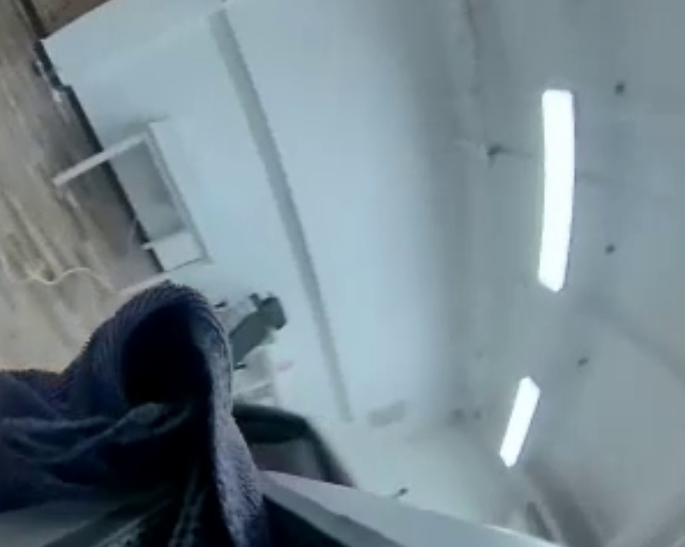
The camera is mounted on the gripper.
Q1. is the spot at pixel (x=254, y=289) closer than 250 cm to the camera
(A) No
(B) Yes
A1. A

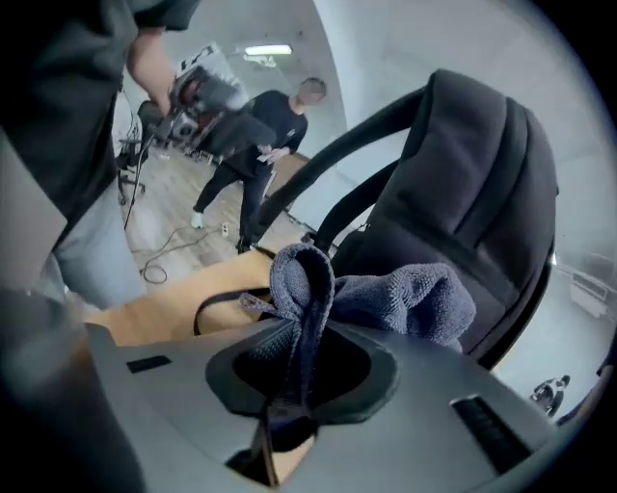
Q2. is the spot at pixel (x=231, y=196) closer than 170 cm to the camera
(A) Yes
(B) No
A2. B

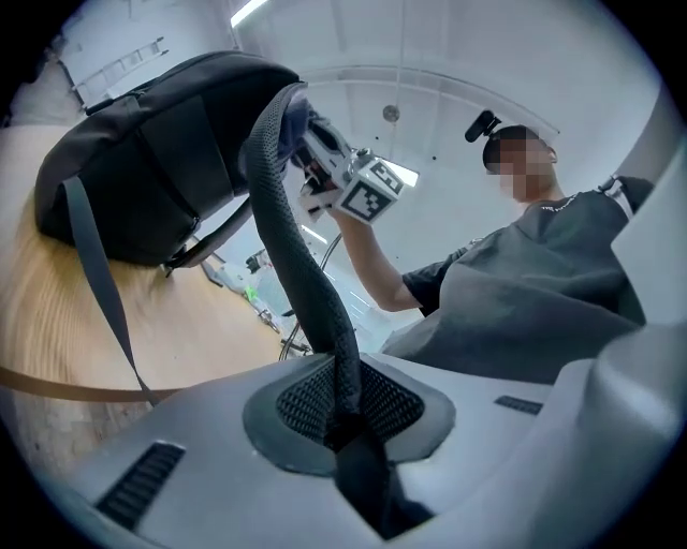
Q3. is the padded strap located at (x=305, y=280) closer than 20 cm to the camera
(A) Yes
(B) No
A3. A

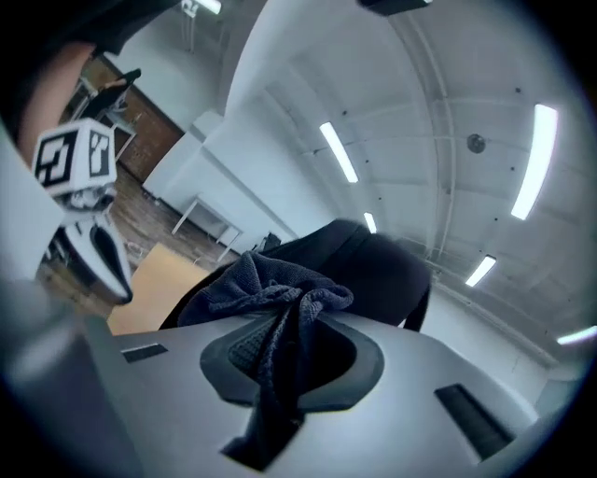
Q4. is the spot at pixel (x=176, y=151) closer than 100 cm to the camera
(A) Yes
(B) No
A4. B

